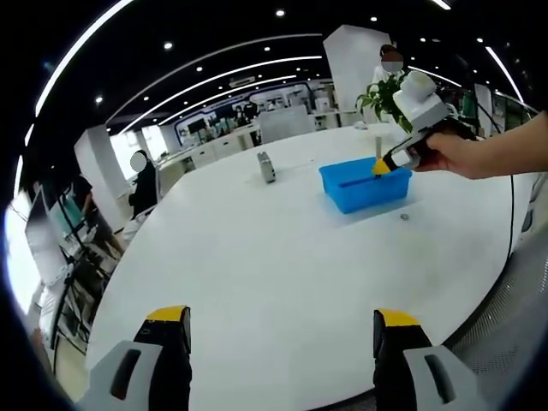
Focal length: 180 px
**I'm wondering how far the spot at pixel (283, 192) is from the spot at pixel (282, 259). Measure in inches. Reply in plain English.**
The spot at pixel (282, 259) and the spot at pixel (283, 192) are 8.5 in apart.

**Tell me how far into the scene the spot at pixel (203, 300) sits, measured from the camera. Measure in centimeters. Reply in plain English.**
The distance between the lens and the spot at pixel (203, 300) is 23.1 cm.

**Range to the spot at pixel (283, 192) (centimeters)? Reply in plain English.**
The z-distance from the camera to the spot at pixel (283, 192) is 43.8 cm.

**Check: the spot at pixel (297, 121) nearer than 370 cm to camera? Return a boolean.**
true

